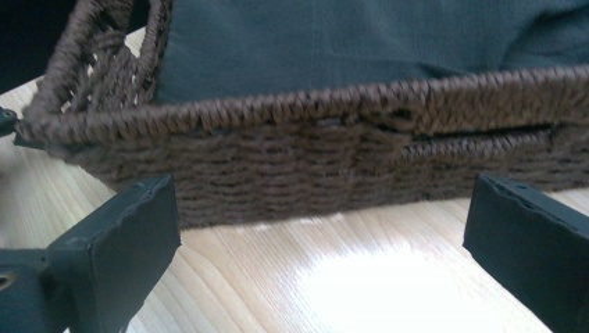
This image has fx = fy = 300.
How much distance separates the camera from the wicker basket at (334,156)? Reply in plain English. The wicker basket at (334,156) sits 143 mm from the camera.
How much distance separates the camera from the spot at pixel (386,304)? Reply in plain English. The spot at pixel (386,304) sits 183 mm from the camera.
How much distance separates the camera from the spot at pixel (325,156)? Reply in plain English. The spot at pixel (325,156) sits 143 mm from the camera.
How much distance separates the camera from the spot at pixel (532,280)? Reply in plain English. The spot at pixel (532,280) sits 69 mm from the camera.
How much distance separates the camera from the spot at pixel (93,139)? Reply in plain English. The spot at pixel (93,139) sits 112 mm from the camera.
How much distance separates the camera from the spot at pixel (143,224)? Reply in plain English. The spot at pixel (143,224) sits 71 mm from the camera.
